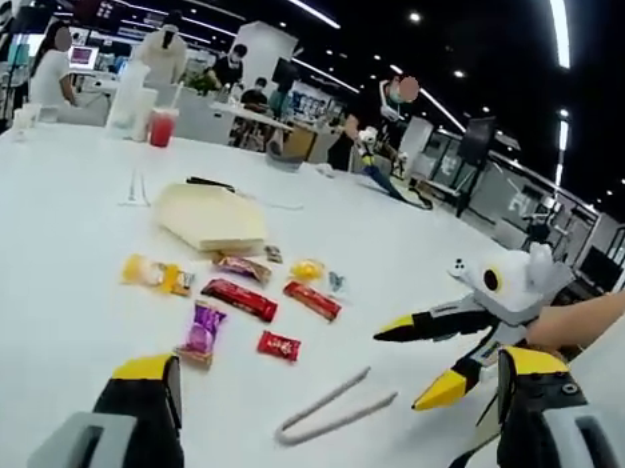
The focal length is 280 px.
Please report how much more distance separates the camera from the red drink cup @ (162, 128) than from the container @ (209, 216). Reply in plain English.

The difference in camera distance, the red drink cup @ (162, 128) minus the container @ (209, 216), is 0.26 m.

Distance, the red drink cup @ (162, 128) to the container @ (209, 216)? Reply in plain English.

The red drink cup @ (162, 128) and the container @ (209, 216) are 0.49 m apart.

How much deeper does the spot at (310, 88) sit in the image than the spot at (434, 227)? Reply in plain English.

Subtracting the depth of the spot at (434, 227) from that of the spot at (310, 88) gives 4.37 m.

For the spot at (504, 172) and the spot at (229, 92), which is farther from the camera? Reply in plain English.

Comparing the spot at (229, 92) and the spot at (504, 172), the more distant object is the spot at (504, 172).

